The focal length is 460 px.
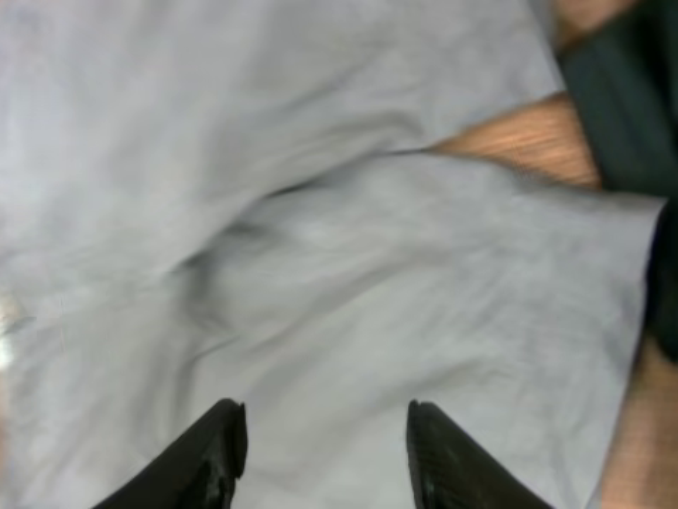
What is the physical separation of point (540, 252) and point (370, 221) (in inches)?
3.33

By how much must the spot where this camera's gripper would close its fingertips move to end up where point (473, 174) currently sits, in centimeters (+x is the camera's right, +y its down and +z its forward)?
(6.8, -7.3, 12.7)

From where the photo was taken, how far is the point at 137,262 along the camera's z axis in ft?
1.06

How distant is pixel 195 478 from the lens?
6.4cm

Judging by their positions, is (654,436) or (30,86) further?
(30,86)

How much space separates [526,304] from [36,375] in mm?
397

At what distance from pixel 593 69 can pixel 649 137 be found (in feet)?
0.12

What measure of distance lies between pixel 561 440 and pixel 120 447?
1.013 feet

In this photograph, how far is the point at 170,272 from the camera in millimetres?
310

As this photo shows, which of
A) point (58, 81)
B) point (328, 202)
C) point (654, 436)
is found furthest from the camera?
point (58, 81)

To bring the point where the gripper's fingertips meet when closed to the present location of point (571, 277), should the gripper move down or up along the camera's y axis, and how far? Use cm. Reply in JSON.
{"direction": "up", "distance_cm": 2.4}

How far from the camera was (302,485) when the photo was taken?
0.28m

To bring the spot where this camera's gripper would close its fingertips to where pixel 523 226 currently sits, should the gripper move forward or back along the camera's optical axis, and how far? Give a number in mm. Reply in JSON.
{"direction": "forward", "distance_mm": 120}

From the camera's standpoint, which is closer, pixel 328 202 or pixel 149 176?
pixel 328 202

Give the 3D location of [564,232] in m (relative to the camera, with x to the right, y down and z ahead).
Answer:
(0.101, -0.010, 0.208)

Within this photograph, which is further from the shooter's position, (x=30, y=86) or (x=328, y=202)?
(x=30, y=86)

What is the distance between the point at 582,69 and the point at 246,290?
0.686ft

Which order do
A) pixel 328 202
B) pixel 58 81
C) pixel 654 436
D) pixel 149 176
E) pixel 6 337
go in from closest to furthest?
pixel 654 436 < pixel 328 202 < pixel 149 176 < pixel 58 81 < pixel 6 337

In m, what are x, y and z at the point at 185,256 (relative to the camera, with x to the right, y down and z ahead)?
(-0.102, 0.001, 0.303)

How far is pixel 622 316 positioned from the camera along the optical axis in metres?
0.20

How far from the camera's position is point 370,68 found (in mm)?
239

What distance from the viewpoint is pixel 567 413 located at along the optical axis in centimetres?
21.5

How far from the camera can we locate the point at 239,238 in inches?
11.16

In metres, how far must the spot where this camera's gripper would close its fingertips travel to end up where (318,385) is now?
0.18

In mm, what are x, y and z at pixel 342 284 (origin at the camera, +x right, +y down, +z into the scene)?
(2, 17, 257)

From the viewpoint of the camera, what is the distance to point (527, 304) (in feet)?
0.71

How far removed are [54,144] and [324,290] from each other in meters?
0.26
